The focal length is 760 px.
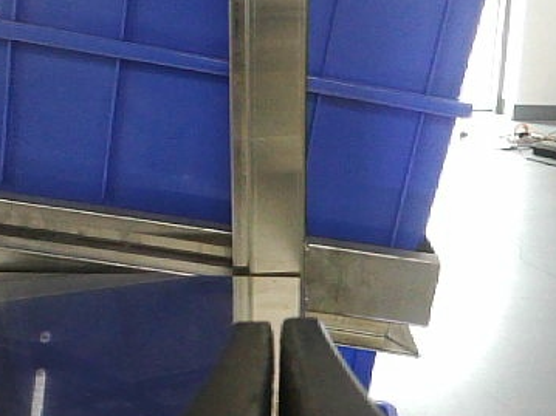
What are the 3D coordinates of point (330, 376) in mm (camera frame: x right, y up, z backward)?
(7, -21, -98)

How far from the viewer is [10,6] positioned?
0.694m

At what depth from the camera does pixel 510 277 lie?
2.769m

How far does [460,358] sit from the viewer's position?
221.9 centimetres

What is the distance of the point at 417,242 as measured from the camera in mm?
755

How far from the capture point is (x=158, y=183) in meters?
0.742

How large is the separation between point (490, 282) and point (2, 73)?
2283mm

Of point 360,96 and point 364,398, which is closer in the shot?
point 364,398

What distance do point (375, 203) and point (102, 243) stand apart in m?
0.262

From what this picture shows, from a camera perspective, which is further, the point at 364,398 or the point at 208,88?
the point at 208,88

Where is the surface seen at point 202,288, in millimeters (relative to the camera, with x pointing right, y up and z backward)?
(-63, -67, -639)

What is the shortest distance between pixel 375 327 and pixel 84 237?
291mm

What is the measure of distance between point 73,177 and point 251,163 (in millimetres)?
206

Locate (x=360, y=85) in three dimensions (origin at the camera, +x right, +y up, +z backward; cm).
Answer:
(7.5, 11.2, -70.0)

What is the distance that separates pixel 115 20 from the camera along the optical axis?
69.5 centimetres

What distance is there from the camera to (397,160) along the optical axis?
2.398 feet

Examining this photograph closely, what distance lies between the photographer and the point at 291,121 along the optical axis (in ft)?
2.051

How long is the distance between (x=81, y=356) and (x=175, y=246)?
19.8cm

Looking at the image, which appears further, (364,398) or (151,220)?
(151,220)

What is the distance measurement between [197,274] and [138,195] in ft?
0.404

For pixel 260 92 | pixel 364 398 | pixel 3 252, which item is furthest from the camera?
pixel 3 252

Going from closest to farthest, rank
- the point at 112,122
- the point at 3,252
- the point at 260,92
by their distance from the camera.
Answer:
the point at 260,92
the point at 3,252
the point at 112,122

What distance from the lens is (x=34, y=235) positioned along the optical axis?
0.710 m
